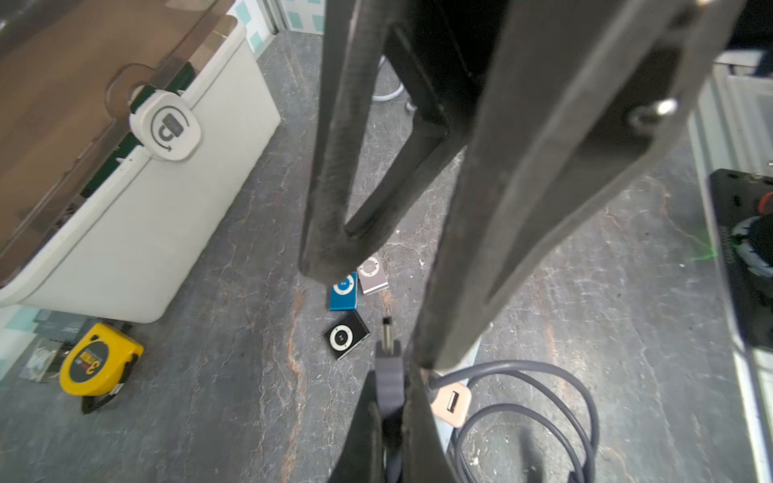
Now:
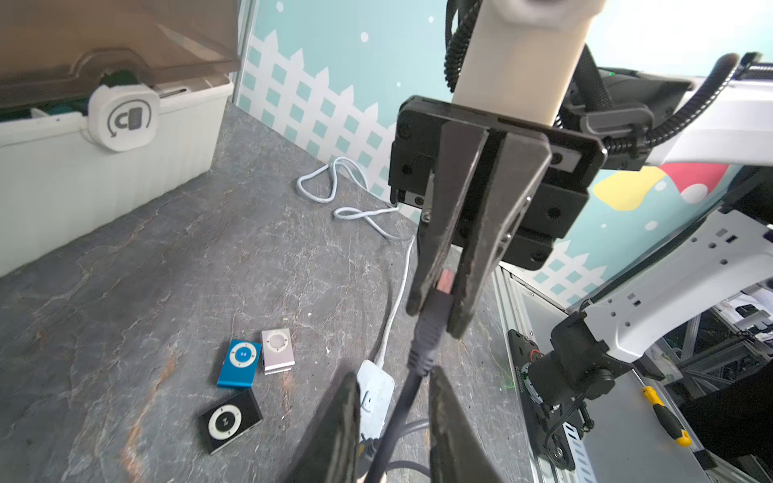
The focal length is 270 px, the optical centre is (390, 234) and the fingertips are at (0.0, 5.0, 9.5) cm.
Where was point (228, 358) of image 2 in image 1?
[333, 288]
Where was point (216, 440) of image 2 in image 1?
[338, 351]
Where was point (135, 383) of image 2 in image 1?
[281, 315]
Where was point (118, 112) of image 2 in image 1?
[156, 129]
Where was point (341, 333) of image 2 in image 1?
[433, 242]
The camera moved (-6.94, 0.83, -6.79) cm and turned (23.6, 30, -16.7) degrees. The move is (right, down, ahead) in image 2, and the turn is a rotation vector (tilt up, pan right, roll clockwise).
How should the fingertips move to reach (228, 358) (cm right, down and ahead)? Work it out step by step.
Same point in image 1: (333, 288)
Lens distortion: small
With the camera's turn undone = (333, 288) rotated by (-23.6, -30, 16.7) degrees = (60, 412)
Parallax in x = 60 - 228 = -168 px
Pixels from centre = 60 - 390 = -330 px
Depth = (focal length × move right - pixels from centre × move ahead) / parallax = (270 × (-6.94) - (-330) × (-6.79)) / (-168) = (-1873.8 - 2240.7) / (-168) = -4114.5 / (-168) = 24.5 cm
Right of the camera ≈ -14.7 cm
Down from the camera ≈ 10.5 cm
From the fingertips = (right, down, depth) - fingertips = (-14.7, 10.5, 24.5) - (0.0, 5.0, 9.5) = (-14.7, 5.5, 15.0) cm
Would the fingertips close on that exact spot? no
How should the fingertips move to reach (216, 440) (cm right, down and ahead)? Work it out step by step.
Same point in image 1: (338, 351)
Lens distortion: small
With the camera's turn undone = (338, 351) rotated by (-23.6, -30, 16.7) degrees = (-14, 557)
Parallax in x = -14 - 216 = -230 px
Pixels from centre = -14 - 390 = -404 px
Depth = (focal length × move right - pixels from centre × move ahead) / parallax = (270 × (-6.94) - (-404) × (-6.79)) / (-230) = (-1873.8 - 2743.16) / (-230) = -4616.96 / (-230) = 20.1 cm
Right of the camera ≈ -13.0 cm
Down from the camera ≈ 14.4 cm
From the fingertips = (right, down, depth) - fingertips = (-13.0, 14.4, 20.1) - (0.0, 5.0, 9.5) = (-13.0, 9.4, 10.6) cm
Would the fingertips close on that exact spot? no
